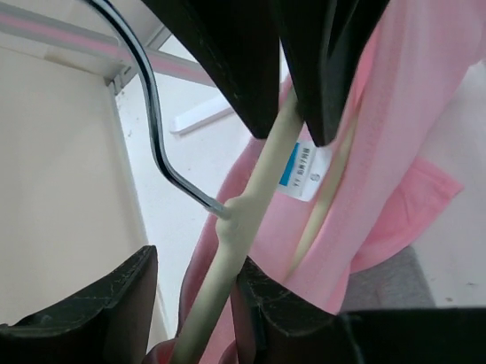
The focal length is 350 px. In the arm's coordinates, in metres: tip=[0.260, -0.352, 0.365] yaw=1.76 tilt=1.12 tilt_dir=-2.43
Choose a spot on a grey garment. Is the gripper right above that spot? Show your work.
Grey garment: at (394, 283)
Where the gripper would land: (415, 231)
Offset right in the picture ≈ -0.027 m
Offset up in the picture ≈ -0.063 m
Picture right, in the arm's axes = (cos(yaw), sin(yaw)) = (cos(1.76), sin(1.76)) = (-0.188, 0.982)
Picture up, in the arm's axes = (-sin(yaw), cos(yaw)) = (-0.982, -0.188)
Move = offset right · picture right + offset up · picture up = -0.027 · (-0.188, 0.982) + (-0.063) · (-0.982, -0.188) = (0.067, -0.015) m
Target = tip + move = (0.260, -0.352) + (0.067, -0.015) = (0.327, -0.367) m
Distance to move = √(0.067² + (-0.015)²) = 0.069 m
Lined up (within 0.02 m)? 0.069 ≥ 0.02, so no
